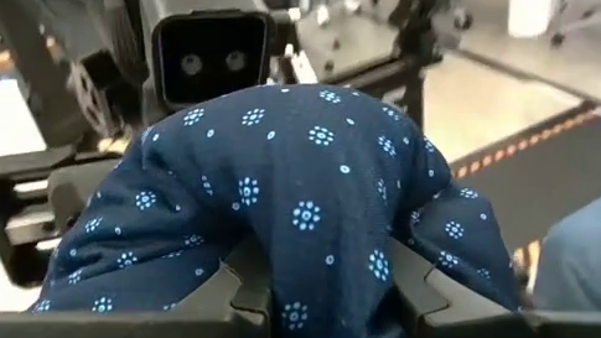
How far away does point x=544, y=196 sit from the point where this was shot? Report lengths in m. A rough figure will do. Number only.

1.47

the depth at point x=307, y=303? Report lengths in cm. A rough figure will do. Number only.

7

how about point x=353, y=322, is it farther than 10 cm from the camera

no

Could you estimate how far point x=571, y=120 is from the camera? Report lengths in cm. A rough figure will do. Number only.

177

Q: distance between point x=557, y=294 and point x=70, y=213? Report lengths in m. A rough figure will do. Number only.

0.87

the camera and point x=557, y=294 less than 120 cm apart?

yes

